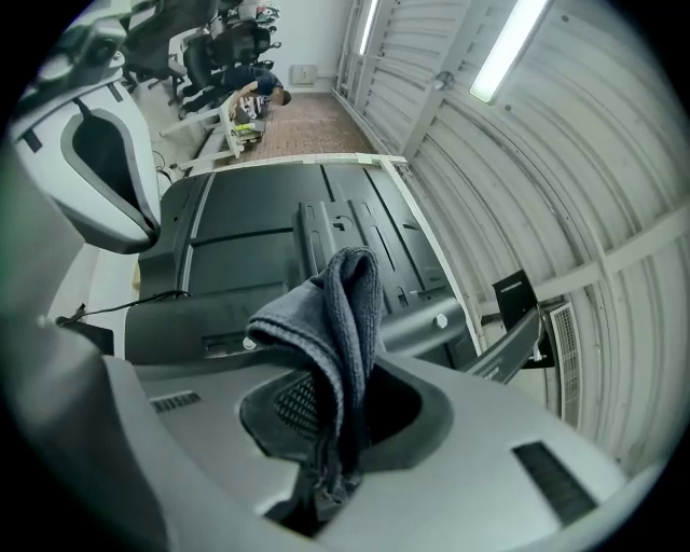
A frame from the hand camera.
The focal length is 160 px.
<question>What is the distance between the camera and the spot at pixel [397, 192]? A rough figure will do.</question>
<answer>48 centimetres</answer>
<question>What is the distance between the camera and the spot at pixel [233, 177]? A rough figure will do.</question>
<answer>36 centimetres</answer>
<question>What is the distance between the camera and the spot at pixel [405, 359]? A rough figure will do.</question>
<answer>9 centimetres</answer>
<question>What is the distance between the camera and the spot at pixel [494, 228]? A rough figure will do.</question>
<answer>114 centimetres</answer>
